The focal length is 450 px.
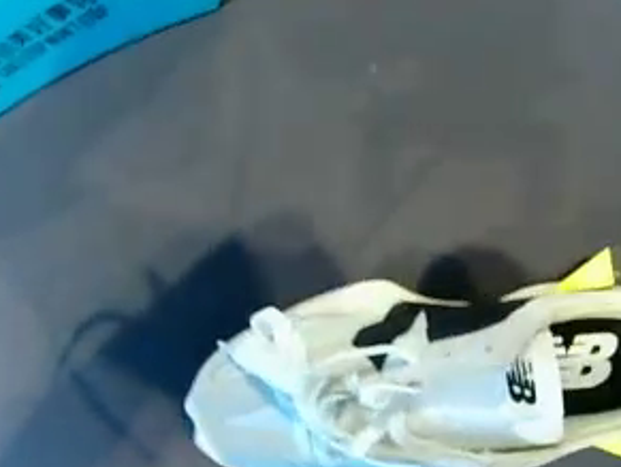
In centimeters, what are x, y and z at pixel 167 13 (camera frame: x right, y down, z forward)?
(-12.8, -19.0, 34.0)

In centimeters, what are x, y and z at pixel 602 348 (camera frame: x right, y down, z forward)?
(15.5, 5.6, 19.8)

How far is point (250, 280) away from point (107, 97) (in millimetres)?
221

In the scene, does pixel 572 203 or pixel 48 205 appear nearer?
pixel 572 203

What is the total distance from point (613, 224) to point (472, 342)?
15.7 cm

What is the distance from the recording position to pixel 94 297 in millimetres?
335

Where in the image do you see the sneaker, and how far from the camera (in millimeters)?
(459, 380), 170 millimeters

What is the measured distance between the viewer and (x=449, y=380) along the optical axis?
6.77 inches

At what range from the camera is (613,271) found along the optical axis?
0.194 meters

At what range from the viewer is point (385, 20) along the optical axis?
0.308 metres

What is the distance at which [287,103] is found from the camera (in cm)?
31.4

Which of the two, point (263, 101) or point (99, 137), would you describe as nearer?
point (263, 101)

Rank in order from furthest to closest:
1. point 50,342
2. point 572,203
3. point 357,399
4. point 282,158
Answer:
point 50,342 → point 282,158 → point 572,203 → point 357,399

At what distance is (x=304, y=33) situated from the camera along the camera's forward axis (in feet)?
1.055

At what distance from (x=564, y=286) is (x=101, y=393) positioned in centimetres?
34.2

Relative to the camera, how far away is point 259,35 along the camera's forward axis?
0.331m

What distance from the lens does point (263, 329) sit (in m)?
0.221

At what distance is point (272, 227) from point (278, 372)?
119 mm
